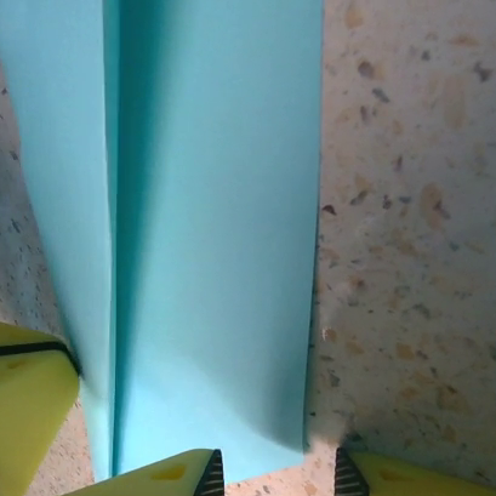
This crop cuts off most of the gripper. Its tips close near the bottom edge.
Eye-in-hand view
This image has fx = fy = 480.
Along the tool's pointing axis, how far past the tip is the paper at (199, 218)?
0.9 inches

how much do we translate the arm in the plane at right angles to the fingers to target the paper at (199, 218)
left: 0.6 inches, then up: 1.7 inches

